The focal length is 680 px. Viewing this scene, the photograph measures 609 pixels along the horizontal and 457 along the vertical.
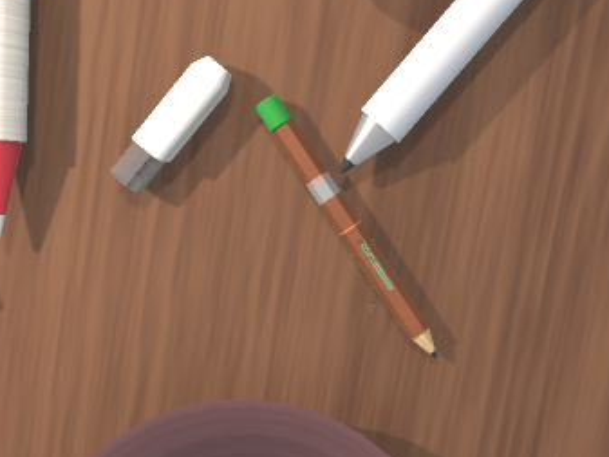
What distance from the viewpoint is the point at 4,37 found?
254 millimetres

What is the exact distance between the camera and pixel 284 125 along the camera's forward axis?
0.827ft

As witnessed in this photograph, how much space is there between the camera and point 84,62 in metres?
0.268

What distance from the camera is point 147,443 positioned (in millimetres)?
257

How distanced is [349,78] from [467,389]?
0.128 m

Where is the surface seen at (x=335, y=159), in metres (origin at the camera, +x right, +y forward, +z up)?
(0.012, 0.260, 0.026)

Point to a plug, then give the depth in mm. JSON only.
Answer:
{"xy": [172, 123], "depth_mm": 252}

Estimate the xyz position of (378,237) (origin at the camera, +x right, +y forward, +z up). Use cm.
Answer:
(2.9, 26.0, -0.4)

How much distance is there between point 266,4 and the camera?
0.258m

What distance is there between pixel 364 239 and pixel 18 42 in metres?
0.140

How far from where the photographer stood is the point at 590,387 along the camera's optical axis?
25.5 cm

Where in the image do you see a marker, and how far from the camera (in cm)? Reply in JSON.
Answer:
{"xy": [483, 8], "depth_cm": 23.1}

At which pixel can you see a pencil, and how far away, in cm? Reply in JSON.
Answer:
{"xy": [346, 221], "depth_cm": 25.2}

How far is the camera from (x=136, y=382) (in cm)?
27.5

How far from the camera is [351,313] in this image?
0.263 metres
